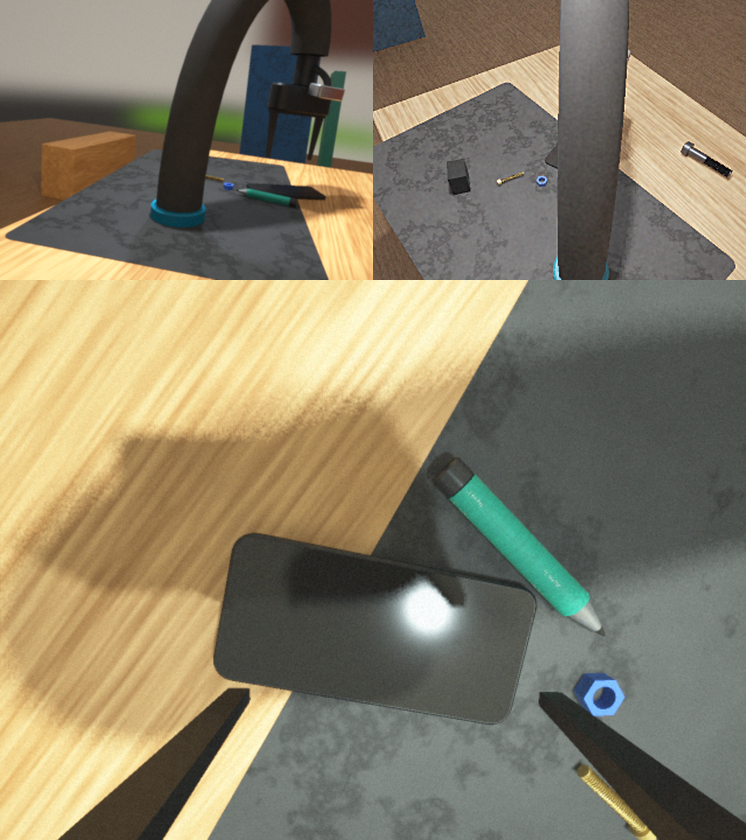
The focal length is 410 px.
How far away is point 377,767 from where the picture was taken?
8.81 inches

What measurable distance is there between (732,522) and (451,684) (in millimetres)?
174

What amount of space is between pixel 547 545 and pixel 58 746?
0.903 ft

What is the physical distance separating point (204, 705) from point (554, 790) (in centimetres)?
19.8

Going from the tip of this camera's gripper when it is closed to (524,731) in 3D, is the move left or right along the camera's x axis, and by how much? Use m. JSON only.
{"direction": "right", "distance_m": 0.076}

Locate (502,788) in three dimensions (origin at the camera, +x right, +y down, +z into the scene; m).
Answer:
(0.073, 0.127, 0.230)

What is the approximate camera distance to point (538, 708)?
0.225 m

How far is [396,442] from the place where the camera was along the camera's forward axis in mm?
206

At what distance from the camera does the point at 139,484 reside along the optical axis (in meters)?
0.201

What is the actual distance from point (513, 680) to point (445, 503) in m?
0.099

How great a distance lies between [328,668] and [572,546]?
0.142 meters

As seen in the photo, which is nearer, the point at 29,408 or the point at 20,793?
the point at 29,408

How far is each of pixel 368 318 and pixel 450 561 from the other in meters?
0.125

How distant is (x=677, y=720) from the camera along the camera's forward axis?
0.758 feet

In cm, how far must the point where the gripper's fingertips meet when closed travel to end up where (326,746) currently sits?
10.4

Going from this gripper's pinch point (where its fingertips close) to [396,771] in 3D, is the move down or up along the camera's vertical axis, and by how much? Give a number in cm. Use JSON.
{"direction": "down", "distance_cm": 7.0}

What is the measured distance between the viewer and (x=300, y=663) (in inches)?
8.13

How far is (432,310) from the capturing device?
0.200 metres

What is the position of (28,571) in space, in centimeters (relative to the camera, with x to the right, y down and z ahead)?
(-17.0, 0.5, 20.2)

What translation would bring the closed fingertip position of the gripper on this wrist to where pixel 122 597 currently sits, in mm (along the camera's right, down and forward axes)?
(-133, -27, 68)

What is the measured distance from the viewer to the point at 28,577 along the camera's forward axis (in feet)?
0.665

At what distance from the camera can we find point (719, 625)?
22.6 centimetres

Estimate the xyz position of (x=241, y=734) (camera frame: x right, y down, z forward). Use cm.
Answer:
(-7.0, 9.2, 21.8)
